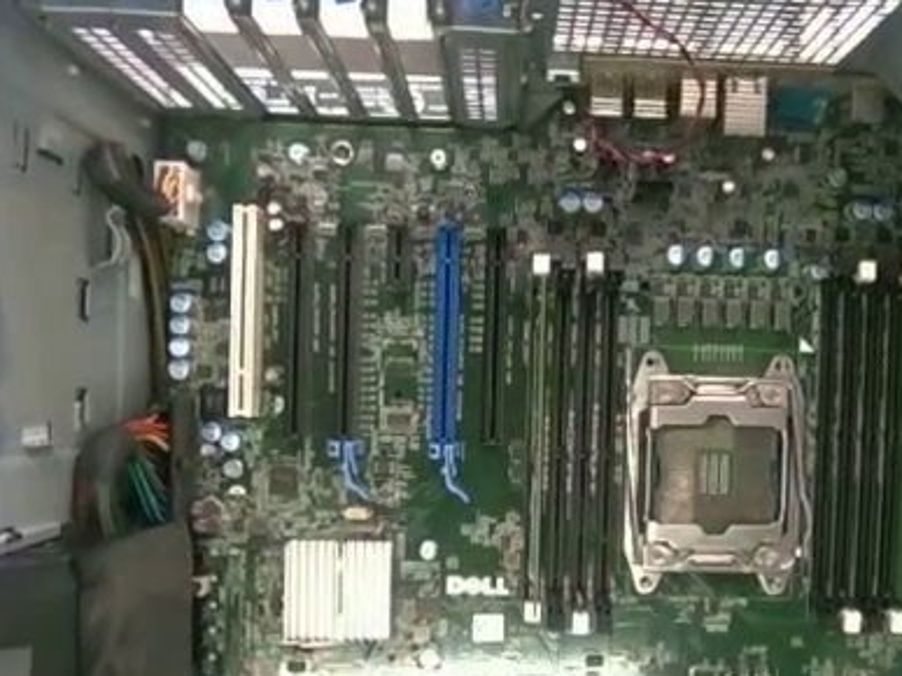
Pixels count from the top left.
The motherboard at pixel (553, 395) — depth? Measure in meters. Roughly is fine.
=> Approximately 0.39 m.
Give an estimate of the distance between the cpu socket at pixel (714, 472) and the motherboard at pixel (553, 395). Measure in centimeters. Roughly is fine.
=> ~8 cm
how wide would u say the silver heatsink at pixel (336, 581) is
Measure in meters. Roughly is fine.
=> roughly 0.04 m
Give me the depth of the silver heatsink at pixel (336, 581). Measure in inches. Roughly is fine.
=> 15 in from the camera.
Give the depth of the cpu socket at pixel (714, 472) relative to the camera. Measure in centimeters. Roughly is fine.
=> 39 cm from the camera.
